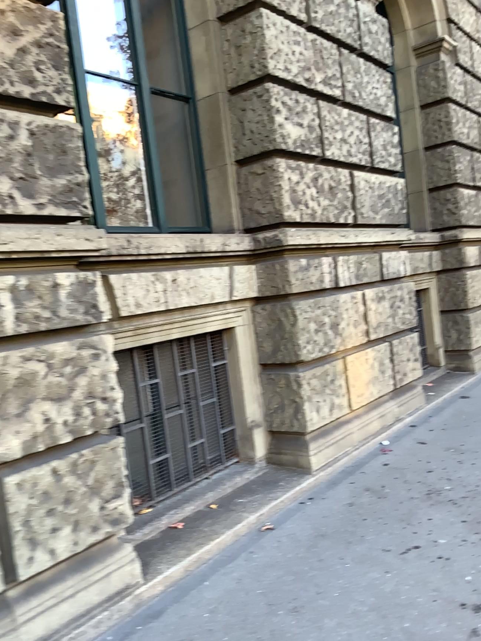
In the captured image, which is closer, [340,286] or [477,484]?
[477,484]

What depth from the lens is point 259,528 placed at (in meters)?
3.53

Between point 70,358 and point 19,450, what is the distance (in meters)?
0.46

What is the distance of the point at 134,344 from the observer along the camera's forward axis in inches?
137

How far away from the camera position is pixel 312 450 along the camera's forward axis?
4.41 m

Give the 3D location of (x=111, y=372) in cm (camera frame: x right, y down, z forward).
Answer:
(-63, 25, 288)

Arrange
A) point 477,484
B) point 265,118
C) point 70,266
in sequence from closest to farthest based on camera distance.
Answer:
1. point 70,266
2. point 477,484
3. point 265,118

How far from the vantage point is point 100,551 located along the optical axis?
2783 mm

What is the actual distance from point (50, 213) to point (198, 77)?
7.19 ft

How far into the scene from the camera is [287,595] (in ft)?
9.26

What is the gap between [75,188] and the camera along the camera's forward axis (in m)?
2.81

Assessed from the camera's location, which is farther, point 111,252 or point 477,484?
point 477,484

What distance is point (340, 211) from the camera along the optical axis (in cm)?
484

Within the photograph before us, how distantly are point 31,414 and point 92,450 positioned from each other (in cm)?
38

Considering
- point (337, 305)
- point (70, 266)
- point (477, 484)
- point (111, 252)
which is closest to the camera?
point (70, 266)

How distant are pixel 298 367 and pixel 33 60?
2.68 metres

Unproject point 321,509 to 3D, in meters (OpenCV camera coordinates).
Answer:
(0.51, 1.20, 3.75)

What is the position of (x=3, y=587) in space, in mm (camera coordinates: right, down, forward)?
(-968, 1090, 2395)

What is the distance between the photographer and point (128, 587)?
286 centimetres

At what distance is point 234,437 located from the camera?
4363 millimetres

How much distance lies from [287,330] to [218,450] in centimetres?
101

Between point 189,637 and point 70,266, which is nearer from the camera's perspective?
point 189,637

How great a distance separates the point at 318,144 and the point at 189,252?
159cm
